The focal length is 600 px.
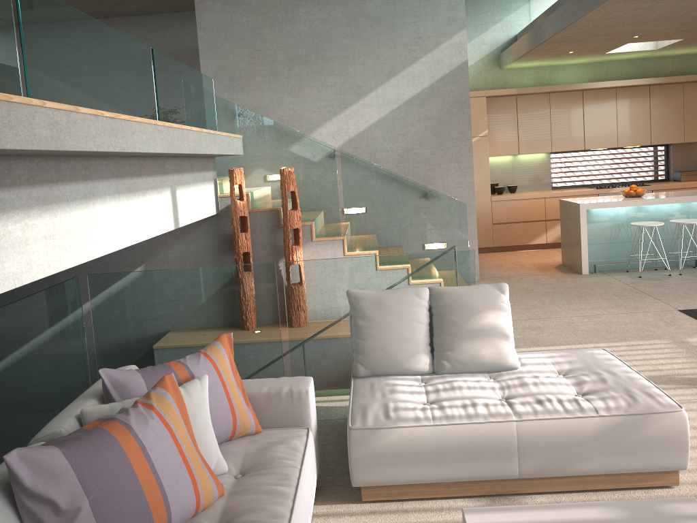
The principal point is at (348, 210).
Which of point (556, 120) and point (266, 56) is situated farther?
point (556, 120)

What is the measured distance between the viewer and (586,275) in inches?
296

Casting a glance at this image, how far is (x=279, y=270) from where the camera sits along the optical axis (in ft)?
20.5

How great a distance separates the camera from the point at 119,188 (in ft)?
12.3

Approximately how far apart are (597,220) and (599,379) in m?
4.93

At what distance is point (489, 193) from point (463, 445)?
23.3 ft

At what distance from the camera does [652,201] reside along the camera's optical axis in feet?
24.5

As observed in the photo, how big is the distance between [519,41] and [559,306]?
14.1 feet

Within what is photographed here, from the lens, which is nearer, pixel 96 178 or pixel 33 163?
pixel 33 163

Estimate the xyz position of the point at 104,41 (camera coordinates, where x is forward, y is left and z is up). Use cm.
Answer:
(348, 141, 98)

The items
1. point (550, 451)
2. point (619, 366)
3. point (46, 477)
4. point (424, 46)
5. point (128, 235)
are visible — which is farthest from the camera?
point (424, 46)

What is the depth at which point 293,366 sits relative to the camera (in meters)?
4.23

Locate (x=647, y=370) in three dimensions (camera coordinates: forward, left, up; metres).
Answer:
(4.31, -2.14, -1.14)

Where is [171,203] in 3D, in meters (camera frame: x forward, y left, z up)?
(4.71, 1.39, 0.06)

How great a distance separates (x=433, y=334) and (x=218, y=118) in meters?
3.67

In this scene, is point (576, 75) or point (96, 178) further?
point (576, 75)

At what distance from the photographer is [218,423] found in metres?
2.66

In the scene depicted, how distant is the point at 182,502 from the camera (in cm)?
206

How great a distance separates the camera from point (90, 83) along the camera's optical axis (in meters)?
3.27

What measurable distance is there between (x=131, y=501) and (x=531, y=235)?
8497 millimetres

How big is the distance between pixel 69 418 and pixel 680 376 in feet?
12.7

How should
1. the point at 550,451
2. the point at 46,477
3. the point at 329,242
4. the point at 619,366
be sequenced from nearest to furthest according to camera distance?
the point at 46,477
the point at 550,451
the point at 619,366
the point at 329,242

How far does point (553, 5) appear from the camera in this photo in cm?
800
